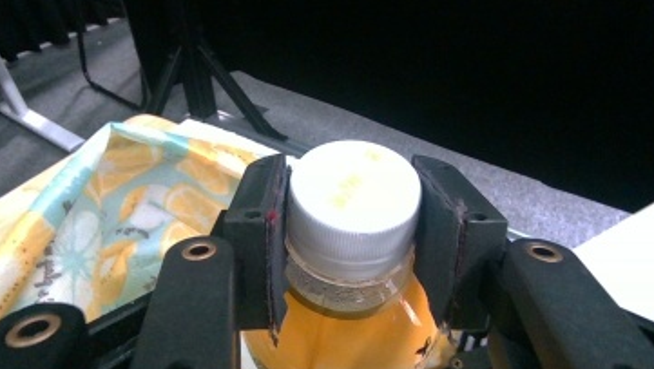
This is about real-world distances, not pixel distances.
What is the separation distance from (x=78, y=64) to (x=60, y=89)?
0.761ft

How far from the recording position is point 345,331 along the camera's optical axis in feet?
0.321

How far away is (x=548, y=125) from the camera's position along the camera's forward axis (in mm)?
1038

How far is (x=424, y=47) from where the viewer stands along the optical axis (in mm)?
1072

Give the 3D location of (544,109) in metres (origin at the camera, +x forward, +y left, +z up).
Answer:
(1.016, -0.553, 0.192)

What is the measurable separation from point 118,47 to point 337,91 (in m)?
1.246

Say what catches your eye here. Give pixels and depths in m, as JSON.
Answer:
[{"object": "orange drink bottle", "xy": [345, 330], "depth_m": 0.098}, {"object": "bag", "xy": [98, 210], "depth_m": 0.156}]

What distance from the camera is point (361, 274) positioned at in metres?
0.091

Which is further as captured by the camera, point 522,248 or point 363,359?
point 363,359

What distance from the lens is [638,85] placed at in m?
0.883

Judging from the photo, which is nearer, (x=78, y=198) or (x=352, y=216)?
(x=352, y=216)

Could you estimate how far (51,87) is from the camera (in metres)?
1.574

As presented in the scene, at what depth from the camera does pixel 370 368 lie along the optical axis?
9.8 centimetres

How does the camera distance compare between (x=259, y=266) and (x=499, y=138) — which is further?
(x=499, y=138)

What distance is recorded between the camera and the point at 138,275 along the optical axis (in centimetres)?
16.6

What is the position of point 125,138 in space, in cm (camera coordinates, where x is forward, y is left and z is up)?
(15.0, 7.9, 1.8)

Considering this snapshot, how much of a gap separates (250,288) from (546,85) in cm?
109.0

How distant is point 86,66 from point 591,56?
1.770m
